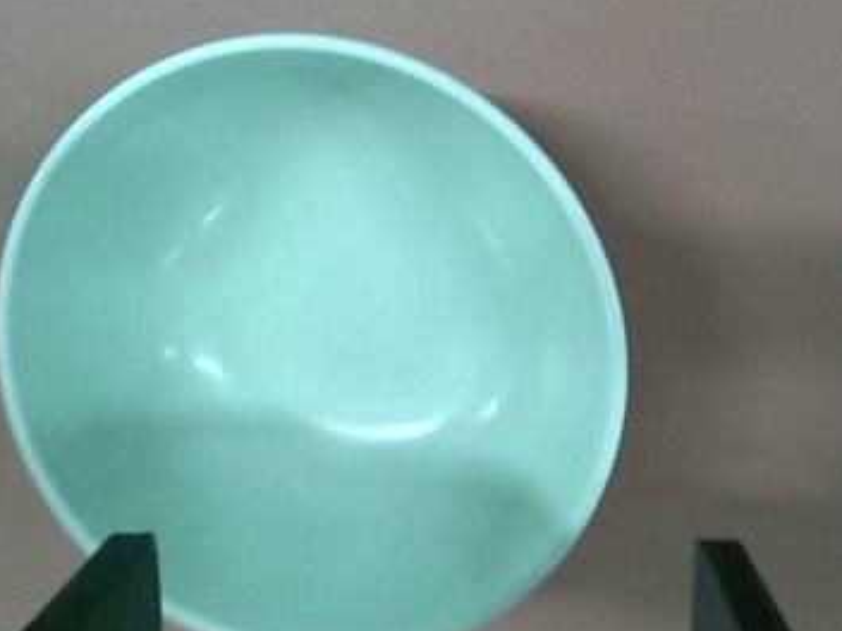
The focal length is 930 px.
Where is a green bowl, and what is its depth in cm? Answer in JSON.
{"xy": [312, 321], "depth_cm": 24.0}
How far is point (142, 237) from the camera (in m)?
0.216
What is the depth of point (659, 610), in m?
0.249
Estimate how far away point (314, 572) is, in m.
0.217
